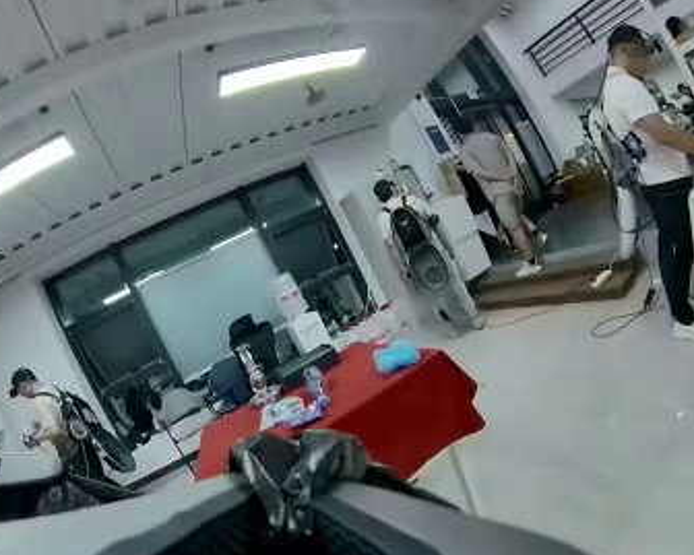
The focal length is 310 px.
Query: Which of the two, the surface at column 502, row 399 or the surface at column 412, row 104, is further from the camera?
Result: The surface at column 412, row 104.
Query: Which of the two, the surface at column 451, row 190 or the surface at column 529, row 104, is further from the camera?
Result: The surface at column 529, row 104.
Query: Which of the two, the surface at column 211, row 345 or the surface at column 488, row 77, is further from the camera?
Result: The surface at column 488, row 77.
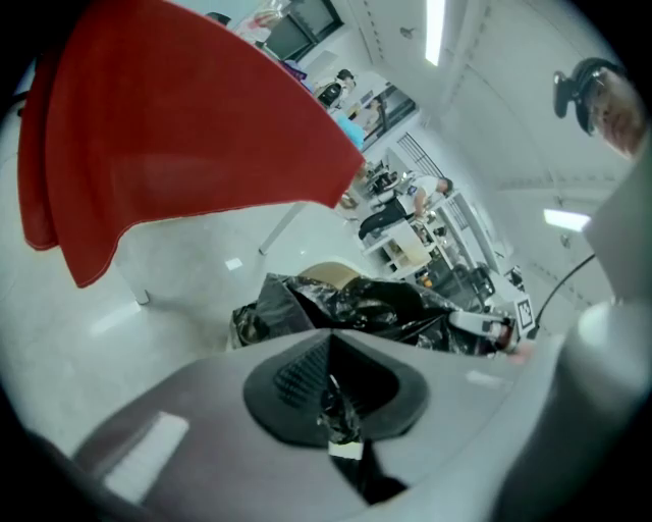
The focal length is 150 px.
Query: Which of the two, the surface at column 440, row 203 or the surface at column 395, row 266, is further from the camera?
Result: The surface at column 395, row 266.
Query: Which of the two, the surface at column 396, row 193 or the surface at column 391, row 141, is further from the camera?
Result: The surface at column 391, row 141.
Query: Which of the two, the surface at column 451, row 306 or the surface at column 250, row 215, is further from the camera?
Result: The surface at column 250, row 215.
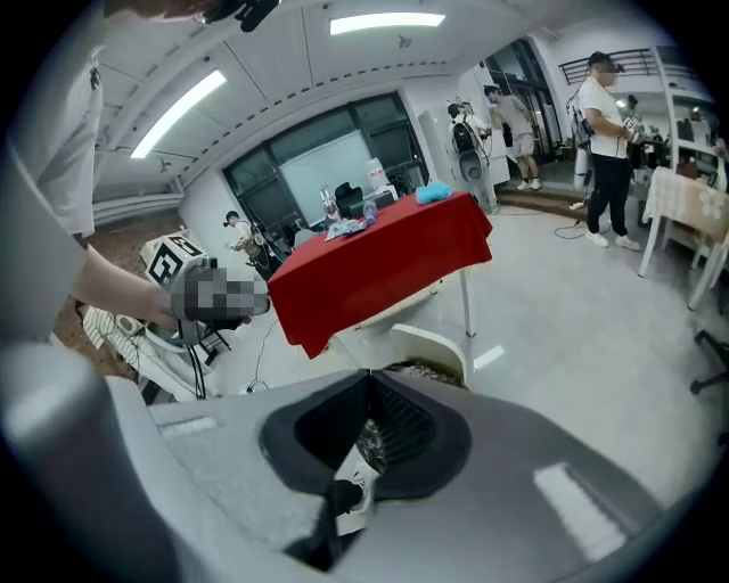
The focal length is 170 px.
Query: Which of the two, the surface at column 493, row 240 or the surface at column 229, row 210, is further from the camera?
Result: The surface at column 229, row 210.
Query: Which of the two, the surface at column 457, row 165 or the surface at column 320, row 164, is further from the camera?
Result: The surface at column 320, row 164.
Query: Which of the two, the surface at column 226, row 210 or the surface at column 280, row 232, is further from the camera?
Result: The surface at column 280, row 232.
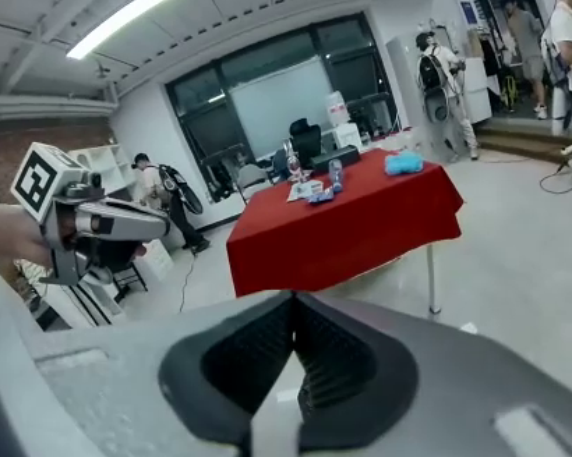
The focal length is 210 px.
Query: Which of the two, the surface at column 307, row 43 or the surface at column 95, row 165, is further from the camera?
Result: The surface at column 307, row 43.
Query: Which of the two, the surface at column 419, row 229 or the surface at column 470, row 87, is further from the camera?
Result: The surface at column 470, row 87.
